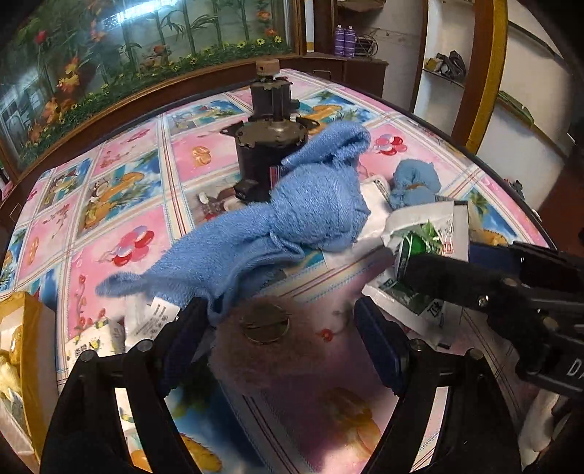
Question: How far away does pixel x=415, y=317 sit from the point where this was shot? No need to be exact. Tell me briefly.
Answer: Approximately 101 mm.

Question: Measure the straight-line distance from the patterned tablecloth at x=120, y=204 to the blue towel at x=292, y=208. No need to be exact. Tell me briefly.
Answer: 208 mm or so.

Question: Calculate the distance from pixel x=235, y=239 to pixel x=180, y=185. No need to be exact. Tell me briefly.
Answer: My estimate is 129 mm.

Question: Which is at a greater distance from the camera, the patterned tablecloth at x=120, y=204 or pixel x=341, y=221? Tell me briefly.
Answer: Looks like the patterned tablecloth at x=120, y=204.

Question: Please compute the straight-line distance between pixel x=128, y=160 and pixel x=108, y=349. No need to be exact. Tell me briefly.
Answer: It comes to 289 mm.

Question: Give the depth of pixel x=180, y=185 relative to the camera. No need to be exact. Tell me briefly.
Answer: About 216 mm.

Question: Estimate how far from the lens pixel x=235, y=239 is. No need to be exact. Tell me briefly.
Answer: 131 mm or so.

